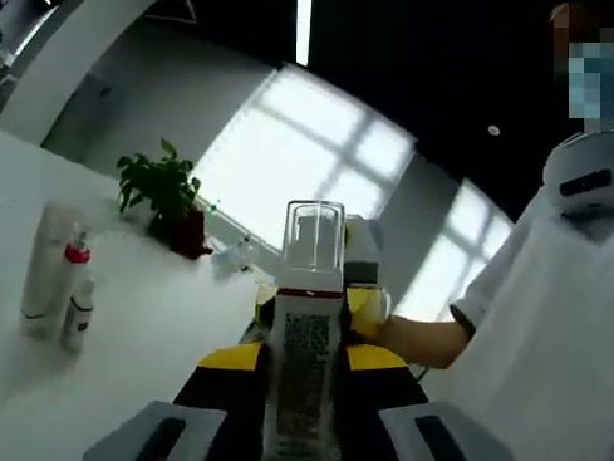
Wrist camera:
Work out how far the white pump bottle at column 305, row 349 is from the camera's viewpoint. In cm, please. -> It's about 10.0 centimeters away.
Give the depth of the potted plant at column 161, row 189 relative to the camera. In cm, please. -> Looks like 87.5 centimeters.
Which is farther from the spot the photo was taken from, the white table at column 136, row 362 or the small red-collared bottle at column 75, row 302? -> That would be the white table.
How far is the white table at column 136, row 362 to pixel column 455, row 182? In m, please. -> It's about 3.110 meters.
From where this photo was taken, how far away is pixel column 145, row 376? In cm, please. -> About 29.4 centimeters.
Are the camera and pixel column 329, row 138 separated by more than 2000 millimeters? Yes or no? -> yes
